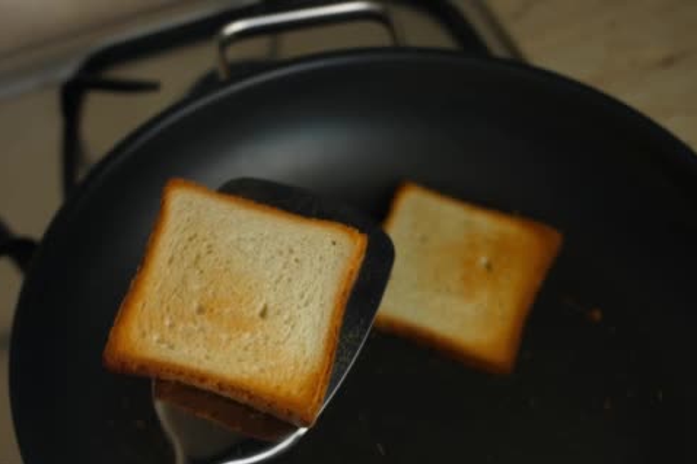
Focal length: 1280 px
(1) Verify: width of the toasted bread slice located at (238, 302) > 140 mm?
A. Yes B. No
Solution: B
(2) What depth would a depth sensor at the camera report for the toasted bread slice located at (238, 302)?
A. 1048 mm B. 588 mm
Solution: B
